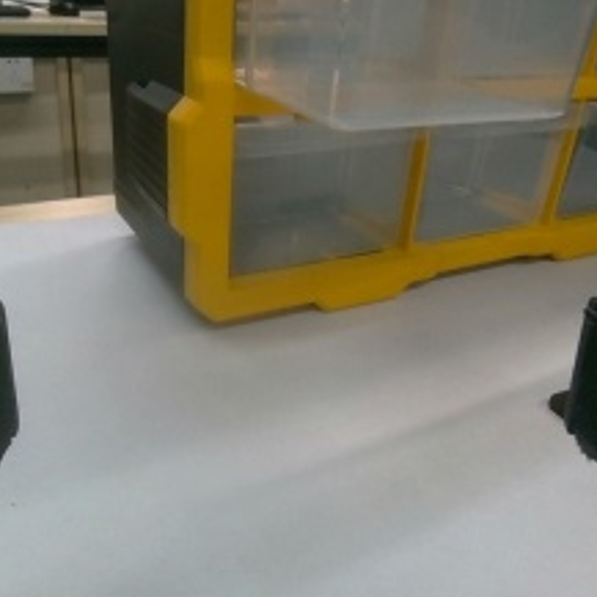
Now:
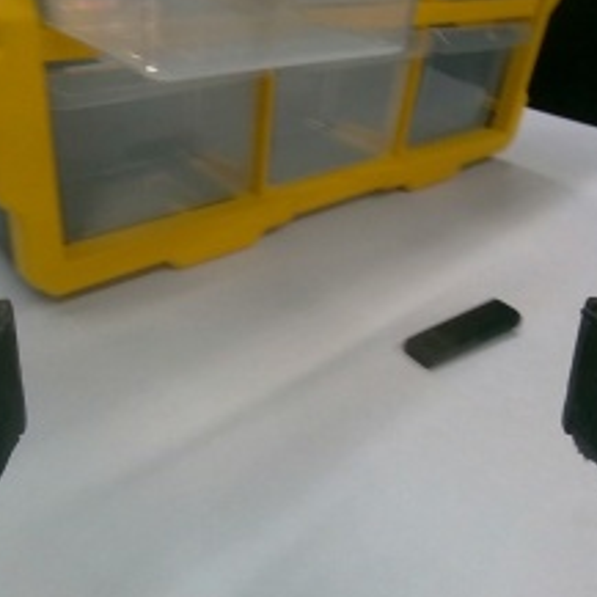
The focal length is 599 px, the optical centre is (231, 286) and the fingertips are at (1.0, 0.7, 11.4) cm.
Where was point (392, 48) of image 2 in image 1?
[551, 113]
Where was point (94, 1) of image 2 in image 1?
[285, 68]
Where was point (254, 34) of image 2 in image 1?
[420, 97]
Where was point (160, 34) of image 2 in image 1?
[341, 94]
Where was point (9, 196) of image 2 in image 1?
[190, 228]
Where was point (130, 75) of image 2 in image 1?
[302, 133]
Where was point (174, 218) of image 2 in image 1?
[325, 264]
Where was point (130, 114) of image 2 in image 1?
[287, 173]
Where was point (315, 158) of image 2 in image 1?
[461, 221]
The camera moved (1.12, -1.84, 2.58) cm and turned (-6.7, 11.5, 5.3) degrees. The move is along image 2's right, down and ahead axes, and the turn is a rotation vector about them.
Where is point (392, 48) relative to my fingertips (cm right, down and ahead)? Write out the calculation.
Match in image 1: (551, 113)
Lens distortion: small
With the camera's turn undone = (551, 113) rotated by (6.7, -11.5, -5.3) degrees = (400, 28)
Parallax in y = 28 − 48 = -20 px
Pixels from centre = 28 − 286 = -258 px
Depth = (focal length × move down − pixels from centre × move ahead) ÷ parallax = (599 × (-1.84) − (-258) × 2.58) ÷ (-20) = (-1102.16 − (-665.64)) ÷ (-20) = -436.52 ÷ (-20) = 21.8 cm
Right of the camera = (x − centre x) × depth ÷ focal length = (392 − 231) × 21.8 ÷ 599 = 5.9 cm
Down from the camera = (y − centre y) × depth ÷ focal length = (48 − 286) × 21.8 ÷ 599 = -8.7 cm
Offset = (right, down, depth) − fingertips = (5.9, -8.7, 21.8) − (1.0, 0.7, 11.4) = (4.9, -9.4, 10.4) cm
Between the fingers? no
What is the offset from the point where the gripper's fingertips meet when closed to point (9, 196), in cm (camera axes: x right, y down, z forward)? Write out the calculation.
Match in image 1: (190, 228)
Lens distortion: small
With the camera's turn undone = (190, 228) rotated by (6.7, -11.5, -5.3) degrees = (55, 163)
Parallax in x = 55 − 9 = 46 px
Pixels from centre = 55 − 231 = -176 px
Depth = (focal length × move right − pixels from centre × move ahead) ÷ parallax = (599 × 1.12 − (-176) × 2.58) ÷ 46 = (670.88 − (-454.08)) ÷ 46 = 1124.96 ÷ 46 = 24.5 cm
Right of the camera = (x − centre x) × depth ÷ focal length = (9 − 231) × 24.5 ÷ 599 = -9.1 cm
Down from the camera = (y − centre y) × depth ÷ focal length = (196 − 286) × 24.5 ÷ 599 = -3.7 cm
Offset = (right, down, depth) − fingertips = (-9.1, -3.7, 24.5) − (1.0, 0.7, 11.4) = (-10.1, -4.4, 13.1) cm
Between the fingers? no
